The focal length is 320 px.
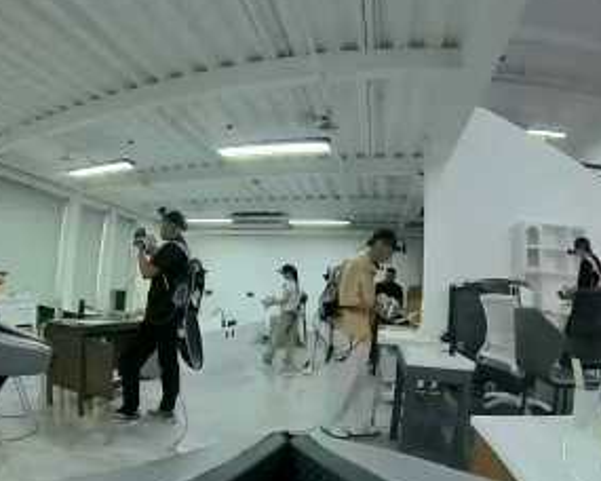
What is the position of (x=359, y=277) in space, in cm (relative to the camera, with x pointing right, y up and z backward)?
(41.7, -25.5, -221.0)

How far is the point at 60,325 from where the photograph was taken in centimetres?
216.6

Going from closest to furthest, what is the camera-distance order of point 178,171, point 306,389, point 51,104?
point 51,104, point 306,389, point 178,171

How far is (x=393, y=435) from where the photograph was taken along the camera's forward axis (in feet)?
7.114

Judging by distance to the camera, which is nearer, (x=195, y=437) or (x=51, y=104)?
(x=195, y=437)

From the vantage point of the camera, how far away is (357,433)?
7.277 ft

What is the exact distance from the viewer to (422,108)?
2.781 meters

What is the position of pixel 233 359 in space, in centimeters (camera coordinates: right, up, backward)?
(-100.0, -175.4, -442.6)

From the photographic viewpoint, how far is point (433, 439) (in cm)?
181.1

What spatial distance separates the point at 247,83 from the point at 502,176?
3347 millimetres

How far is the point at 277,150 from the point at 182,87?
105.5 cm

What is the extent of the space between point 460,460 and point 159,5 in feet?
11.044

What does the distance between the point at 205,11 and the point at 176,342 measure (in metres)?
2.346

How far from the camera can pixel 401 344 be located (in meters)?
2.309

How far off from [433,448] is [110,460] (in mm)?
2051

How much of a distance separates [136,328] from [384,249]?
7.191 feet

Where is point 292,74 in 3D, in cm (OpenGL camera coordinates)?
(-5.4, 118.8, -218.6)

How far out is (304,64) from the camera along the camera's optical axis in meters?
2.177

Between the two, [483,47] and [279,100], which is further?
[279,100]

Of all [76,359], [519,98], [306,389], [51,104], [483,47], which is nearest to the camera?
[483,47]

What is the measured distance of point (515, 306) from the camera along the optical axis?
186.8cm

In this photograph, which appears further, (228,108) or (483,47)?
(228,108)

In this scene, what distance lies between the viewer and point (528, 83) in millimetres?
5954
